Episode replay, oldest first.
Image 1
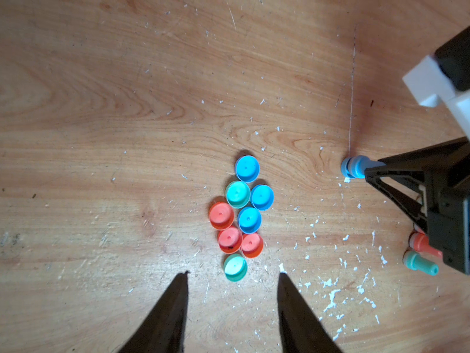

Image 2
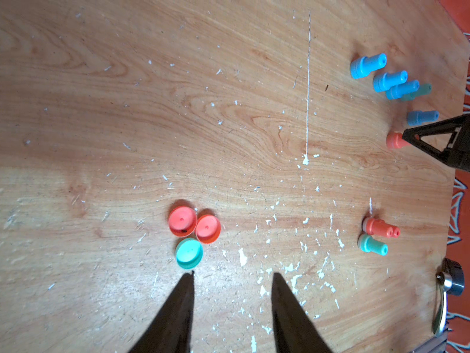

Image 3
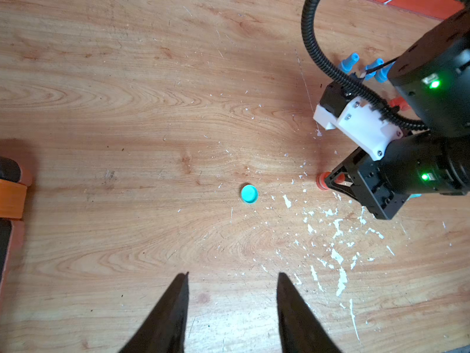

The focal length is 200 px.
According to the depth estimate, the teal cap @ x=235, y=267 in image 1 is 218 millimetres from the camera.
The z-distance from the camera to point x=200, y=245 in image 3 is 269 millimetres.
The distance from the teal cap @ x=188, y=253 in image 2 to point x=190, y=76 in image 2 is 158 millimetres.
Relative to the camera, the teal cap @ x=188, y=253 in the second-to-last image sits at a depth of 191 millimetres.
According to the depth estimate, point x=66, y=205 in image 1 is 161 millimetres from the camera.
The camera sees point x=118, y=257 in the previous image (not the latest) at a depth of 166 millimetres.
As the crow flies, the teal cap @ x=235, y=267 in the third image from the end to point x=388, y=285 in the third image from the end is 265 millimetres.
